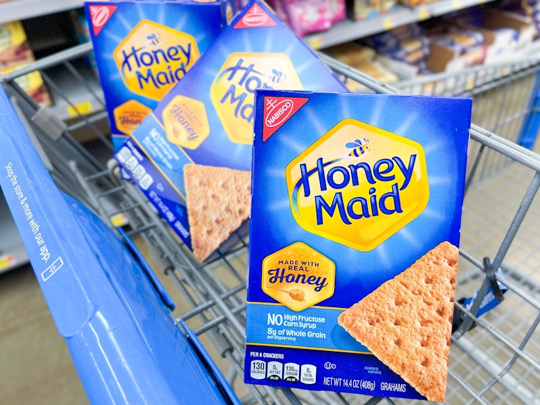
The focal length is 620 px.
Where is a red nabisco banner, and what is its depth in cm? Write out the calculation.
Pixel: (279, 113)
Opposite edges: (262, 129), (306, 97)
Apparent span = √((306 − 262)² + (129 − 97)²) = 54 px
True span ≈ 3.5 cm
Depth = focal length × true span / apparent span = 620 × 3.5 / 54 = 40.2 cm
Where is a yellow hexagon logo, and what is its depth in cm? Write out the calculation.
Pixel: (358, 185)
Opposite edges: (289, 196), (426, 173)
Apparent span = √((426 − 289)² + (196 − 173)²) = 139 px
True span ≈ 9.1 cm
Depth = focal length × true span / apparent span = 620 × 9.1 / 139 = 40.6 cm
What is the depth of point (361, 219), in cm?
41.1
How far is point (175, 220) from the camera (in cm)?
51.5
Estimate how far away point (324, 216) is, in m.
0.412
